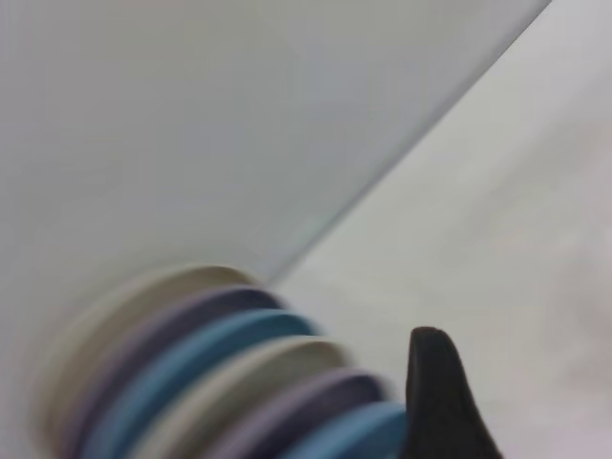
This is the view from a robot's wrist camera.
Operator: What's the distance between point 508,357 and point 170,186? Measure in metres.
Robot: 0.324
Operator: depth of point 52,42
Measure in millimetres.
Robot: 295
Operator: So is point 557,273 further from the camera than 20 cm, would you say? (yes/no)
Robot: Yes
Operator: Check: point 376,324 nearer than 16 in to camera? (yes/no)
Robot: No
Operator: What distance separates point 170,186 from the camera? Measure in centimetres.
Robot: 41.6
